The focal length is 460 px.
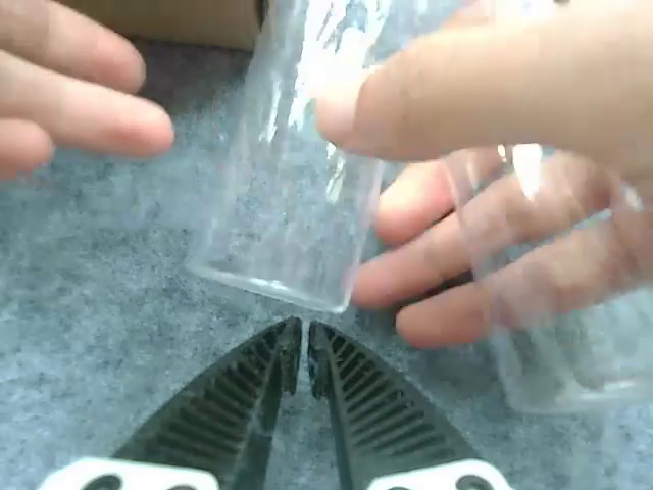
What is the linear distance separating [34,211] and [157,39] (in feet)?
0.214

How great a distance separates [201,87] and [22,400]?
10.5 centimetres

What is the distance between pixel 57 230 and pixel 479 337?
12.3 cm

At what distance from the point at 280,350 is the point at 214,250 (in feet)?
0.149

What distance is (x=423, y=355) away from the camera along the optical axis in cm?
13.5

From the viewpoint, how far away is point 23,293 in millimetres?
134

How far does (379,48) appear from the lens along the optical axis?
0.146m

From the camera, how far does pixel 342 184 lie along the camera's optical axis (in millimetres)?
141

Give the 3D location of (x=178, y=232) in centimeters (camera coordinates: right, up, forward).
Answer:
(-4.8, 0.4, 13.8)

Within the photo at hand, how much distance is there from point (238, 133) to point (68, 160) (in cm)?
5.2

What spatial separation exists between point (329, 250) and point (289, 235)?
1.3 cm

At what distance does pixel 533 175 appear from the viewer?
0.296 feet

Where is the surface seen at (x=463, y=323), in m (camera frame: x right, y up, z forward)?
(0.030, -0.019, 0.111)

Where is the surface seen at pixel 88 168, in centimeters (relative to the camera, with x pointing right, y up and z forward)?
(-7.6, 2.3, 14.0)

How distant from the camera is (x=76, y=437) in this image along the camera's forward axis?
0.129 metres

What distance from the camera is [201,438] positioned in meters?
0.082

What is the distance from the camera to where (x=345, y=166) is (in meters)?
0.141

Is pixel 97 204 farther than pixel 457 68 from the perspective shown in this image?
Yes

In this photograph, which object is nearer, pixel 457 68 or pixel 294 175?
pixel 457 68

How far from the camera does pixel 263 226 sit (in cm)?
13.9
